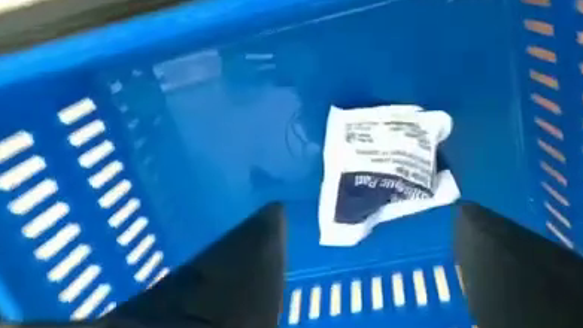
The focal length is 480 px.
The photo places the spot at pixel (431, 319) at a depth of six inches.
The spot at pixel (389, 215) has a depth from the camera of six inches.
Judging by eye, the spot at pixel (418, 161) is six inches from the camera.
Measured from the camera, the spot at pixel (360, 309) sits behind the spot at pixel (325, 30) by one inch.
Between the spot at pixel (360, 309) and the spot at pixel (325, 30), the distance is three inches.
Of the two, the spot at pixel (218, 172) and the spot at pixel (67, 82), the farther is the spot at pixel (218, 172).
